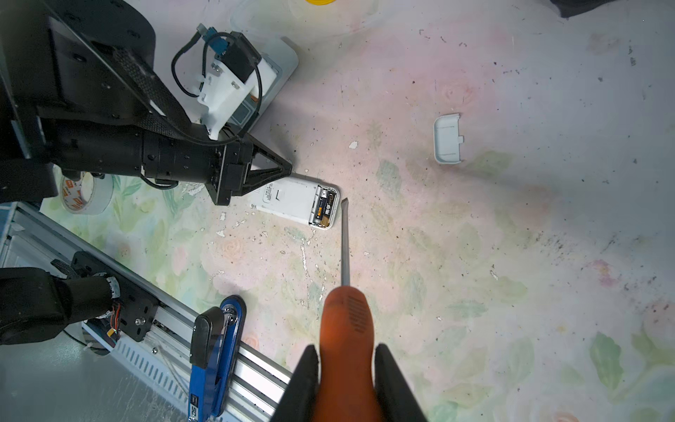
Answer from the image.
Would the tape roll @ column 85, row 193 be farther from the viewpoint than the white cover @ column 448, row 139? Yes
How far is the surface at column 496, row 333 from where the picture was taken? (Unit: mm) About 274 millimetres
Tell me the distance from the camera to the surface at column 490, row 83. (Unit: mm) About 289 millimetres
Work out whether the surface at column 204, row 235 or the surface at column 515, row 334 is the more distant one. The surface at column 204, row 235
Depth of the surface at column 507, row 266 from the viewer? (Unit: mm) About 275 millimetres
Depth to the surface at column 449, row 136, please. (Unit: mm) About 295 millimetres
